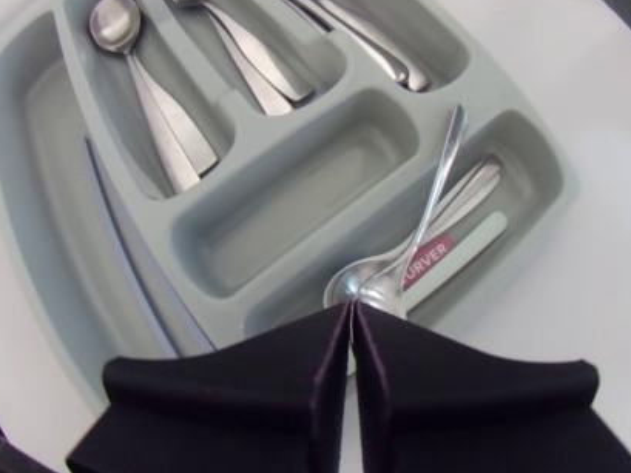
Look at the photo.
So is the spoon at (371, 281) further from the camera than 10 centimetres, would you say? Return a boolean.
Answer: true
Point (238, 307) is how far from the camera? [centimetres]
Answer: 14.3 centimetres
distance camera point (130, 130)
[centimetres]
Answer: 19.9 centimetres
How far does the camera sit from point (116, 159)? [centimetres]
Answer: 14.9 centimetres
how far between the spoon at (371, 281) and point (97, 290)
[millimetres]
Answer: 163 millimetres
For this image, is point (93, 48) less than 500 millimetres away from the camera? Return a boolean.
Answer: true
